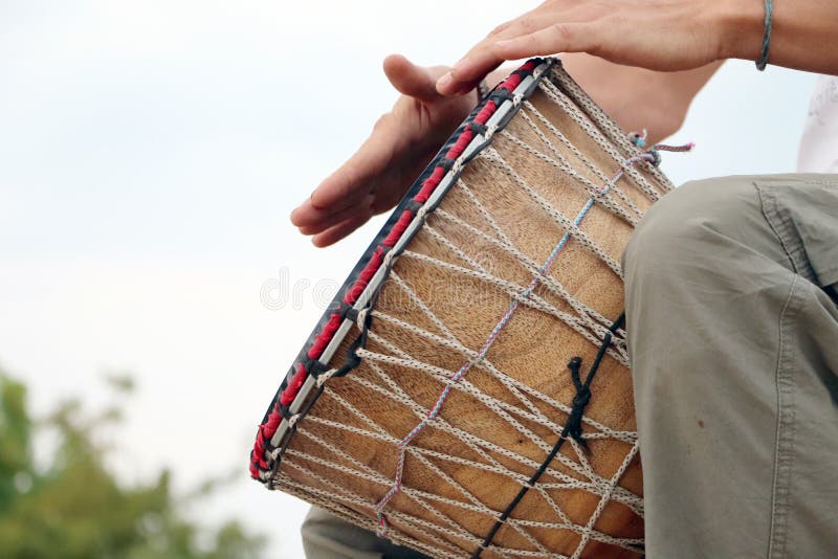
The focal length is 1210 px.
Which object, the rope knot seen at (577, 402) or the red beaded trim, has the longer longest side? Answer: the red beaded trim
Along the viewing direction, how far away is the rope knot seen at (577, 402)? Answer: 30 inches
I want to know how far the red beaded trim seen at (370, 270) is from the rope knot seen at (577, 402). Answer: 6 inches
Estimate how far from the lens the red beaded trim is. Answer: 30 inches
